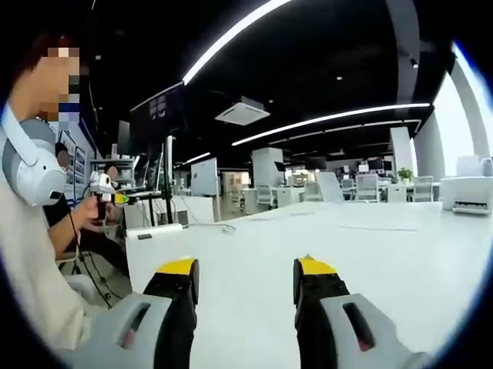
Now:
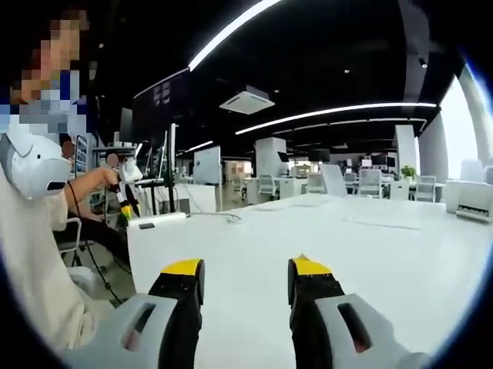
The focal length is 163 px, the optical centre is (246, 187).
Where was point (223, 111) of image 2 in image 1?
[219, 123]
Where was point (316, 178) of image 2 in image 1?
[314, 186]
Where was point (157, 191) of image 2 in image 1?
[155, 204]
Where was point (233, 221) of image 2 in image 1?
[229, 230]
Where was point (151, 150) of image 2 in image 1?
[148, 162]
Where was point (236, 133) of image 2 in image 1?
[232, 144]
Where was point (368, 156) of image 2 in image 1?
[365, 161]
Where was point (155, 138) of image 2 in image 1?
[152, 151]
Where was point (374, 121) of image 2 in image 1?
[369, 125]
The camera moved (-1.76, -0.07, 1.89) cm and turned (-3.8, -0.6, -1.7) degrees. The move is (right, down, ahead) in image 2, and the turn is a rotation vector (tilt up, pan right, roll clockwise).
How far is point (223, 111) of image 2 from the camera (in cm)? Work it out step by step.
Match in image 1: (219, 123)
Lens distortion: too large to triangulate
Depth ≈ 406.9 cm
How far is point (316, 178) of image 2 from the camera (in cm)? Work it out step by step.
Match in image 1: (314, 186)
Lens distortion: too large to triangulate
Depth ≈ 353.5 cm
